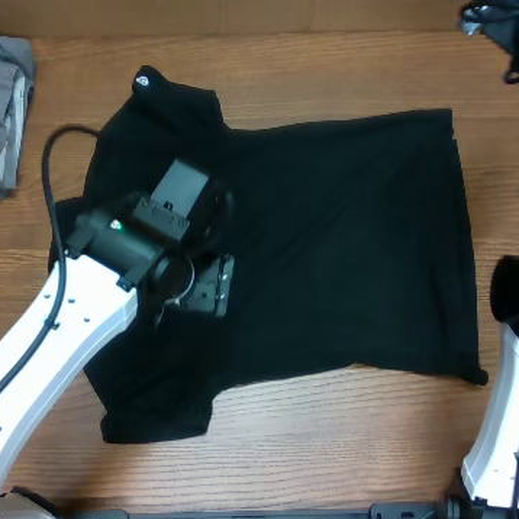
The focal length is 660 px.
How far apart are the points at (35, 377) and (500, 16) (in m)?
0.57
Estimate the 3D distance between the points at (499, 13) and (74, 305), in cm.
51.7
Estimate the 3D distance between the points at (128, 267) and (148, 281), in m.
0.02
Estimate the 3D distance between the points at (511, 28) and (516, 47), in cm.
2.0
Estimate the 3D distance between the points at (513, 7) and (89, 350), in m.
0.54
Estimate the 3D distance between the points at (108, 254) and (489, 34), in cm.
45.8
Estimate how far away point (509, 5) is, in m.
0.67
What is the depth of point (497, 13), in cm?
66.7
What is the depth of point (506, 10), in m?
0.67
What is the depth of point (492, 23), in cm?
66.9
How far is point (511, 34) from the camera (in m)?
0.67
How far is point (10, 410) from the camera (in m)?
0.43
